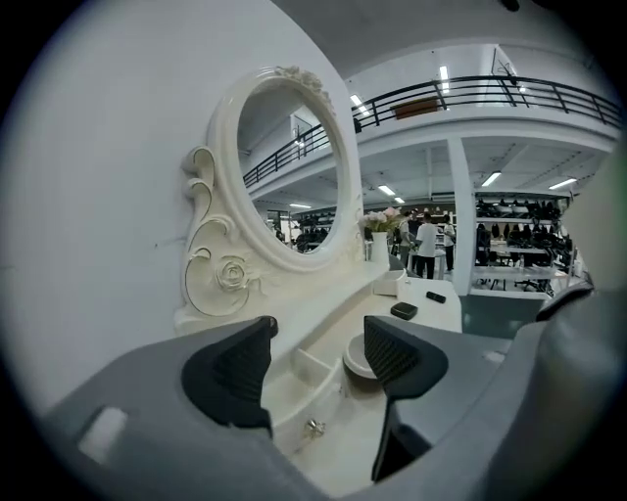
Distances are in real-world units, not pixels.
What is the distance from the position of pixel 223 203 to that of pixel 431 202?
5.582 m

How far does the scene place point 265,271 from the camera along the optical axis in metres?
0.316

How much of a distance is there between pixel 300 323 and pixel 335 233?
0.367 meters

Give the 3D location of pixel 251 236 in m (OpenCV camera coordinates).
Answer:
(-0.127, -0.022, 0.278)

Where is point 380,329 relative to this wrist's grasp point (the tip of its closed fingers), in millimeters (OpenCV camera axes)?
(26, -11, -42)

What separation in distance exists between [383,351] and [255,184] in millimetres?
5738

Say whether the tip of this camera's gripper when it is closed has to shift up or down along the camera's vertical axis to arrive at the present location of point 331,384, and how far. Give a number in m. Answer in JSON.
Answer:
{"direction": "down", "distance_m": 0.122}

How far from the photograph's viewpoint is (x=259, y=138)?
13.974ft

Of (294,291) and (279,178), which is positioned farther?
(279,178)

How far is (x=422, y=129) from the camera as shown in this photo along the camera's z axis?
1.610 meters

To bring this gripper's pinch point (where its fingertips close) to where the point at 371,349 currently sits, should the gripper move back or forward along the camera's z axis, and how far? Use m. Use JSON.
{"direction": "back", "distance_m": 0.035}

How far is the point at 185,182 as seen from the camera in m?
0.212

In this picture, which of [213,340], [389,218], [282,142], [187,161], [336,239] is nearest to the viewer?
[213,340]

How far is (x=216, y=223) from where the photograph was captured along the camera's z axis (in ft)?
0.750

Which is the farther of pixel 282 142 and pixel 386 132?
pixel 282 142

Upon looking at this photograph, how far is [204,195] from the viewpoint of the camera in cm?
21.2

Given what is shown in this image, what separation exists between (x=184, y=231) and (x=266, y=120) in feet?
17.405

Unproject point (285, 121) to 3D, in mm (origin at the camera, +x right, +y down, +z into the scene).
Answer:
(-950, -3942, 3764)

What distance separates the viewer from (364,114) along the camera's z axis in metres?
2.351

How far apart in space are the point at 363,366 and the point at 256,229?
0.999ft

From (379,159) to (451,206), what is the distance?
3.254 m

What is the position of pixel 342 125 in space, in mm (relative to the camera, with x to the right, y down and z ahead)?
(118, -544, 546)

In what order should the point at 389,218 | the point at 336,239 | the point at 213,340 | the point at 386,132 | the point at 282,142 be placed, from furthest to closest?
1. the point at 282,142
2. the point at 386,132
3. the point at 389,218
4. the point at 336,239
5. the point at 213,340

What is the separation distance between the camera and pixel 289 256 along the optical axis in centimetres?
34.9

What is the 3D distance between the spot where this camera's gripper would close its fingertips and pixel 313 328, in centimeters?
16.6

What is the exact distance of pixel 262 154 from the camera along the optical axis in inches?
175.47

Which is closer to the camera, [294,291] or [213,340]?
[213,340]
